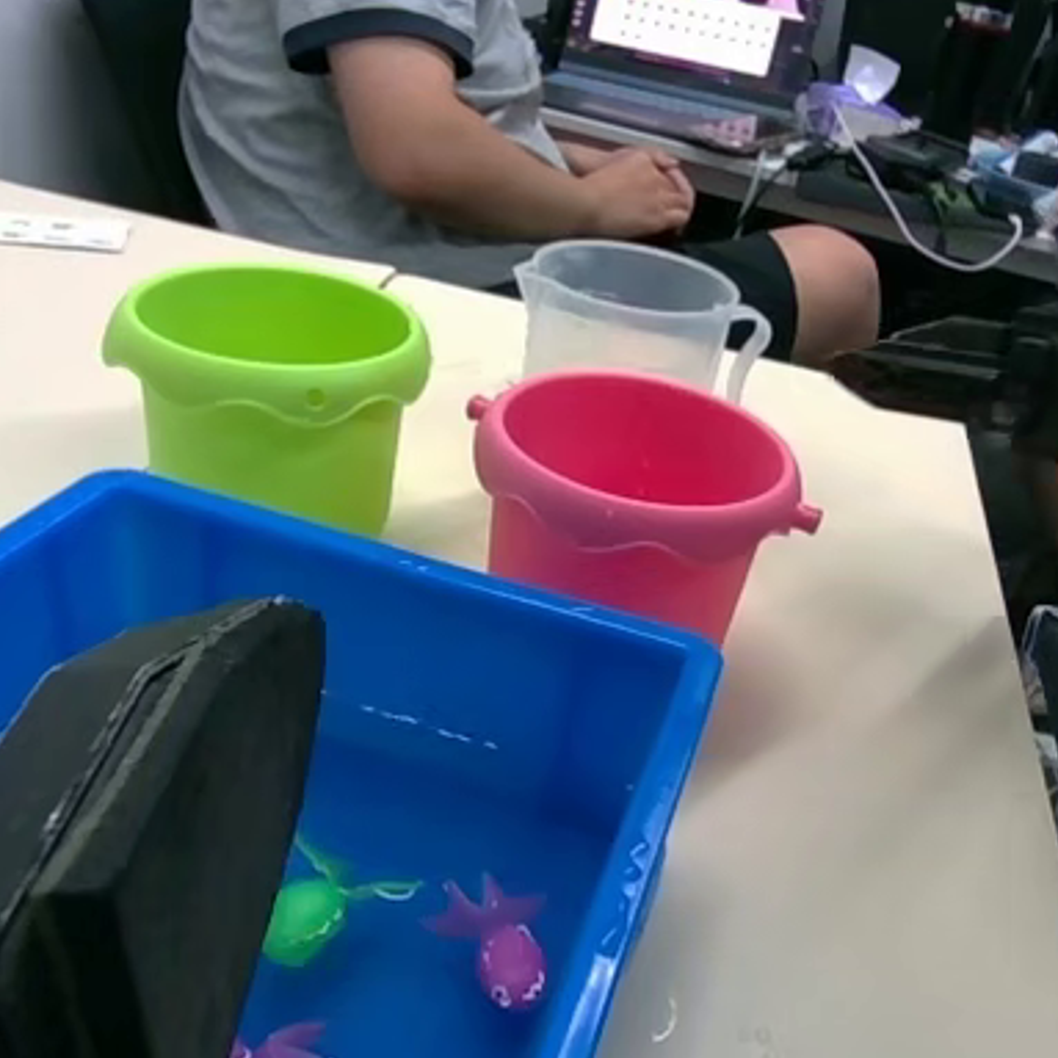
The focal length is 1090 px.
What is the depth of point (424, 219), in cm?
98.9
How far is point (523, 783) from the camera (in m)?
0.32
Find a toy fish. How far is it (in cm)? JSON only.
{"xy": [512, 965], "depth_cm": 27.3}
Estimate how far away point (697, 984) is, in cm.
31.2
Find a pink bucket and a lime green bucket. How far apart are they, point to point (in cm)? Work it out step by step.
Pink bucket: at (617, 515), depth ≈ 34.0 cm
Lime green bucket: at (280, 377), depth ≈ 37.6 cm
Offset across the image ≈ 12.7 cm
Depth offset = 37.6 - 34.0 = 3.6 cm
Straight-line distance = sqrt(offset across the image^2 + depth offset^2) = sqrt(12.7^2 + 3.6^2) = 13.2 cm
